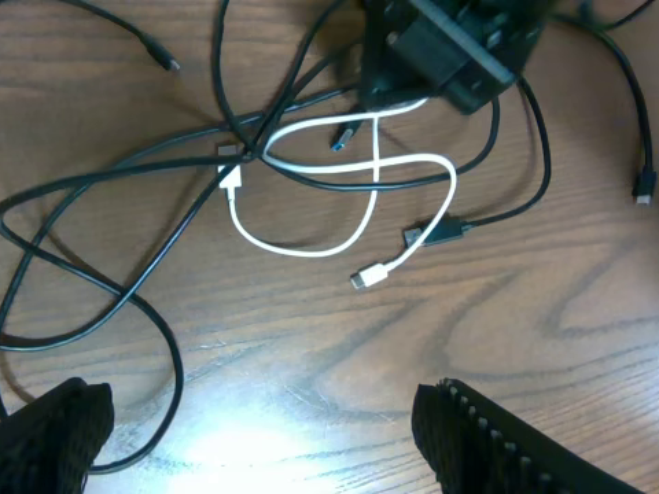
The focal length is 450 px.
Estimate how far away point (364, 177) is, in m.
0.307
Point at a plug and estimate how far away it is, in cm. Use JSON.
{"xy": [644, 183], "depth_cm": 35.0}
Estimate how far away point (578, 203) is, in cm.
34.2
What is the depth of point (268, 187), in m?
0.292
